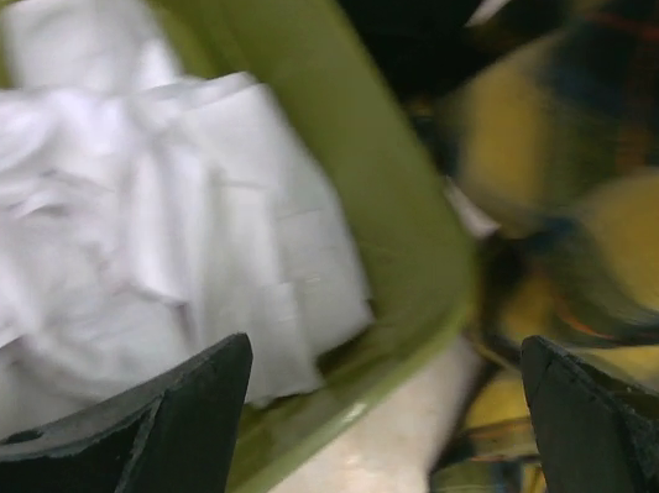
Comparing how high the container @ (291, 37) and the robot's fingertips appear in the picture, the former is higher.
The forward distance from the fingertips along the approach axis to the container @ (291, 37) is 25.1 cm.
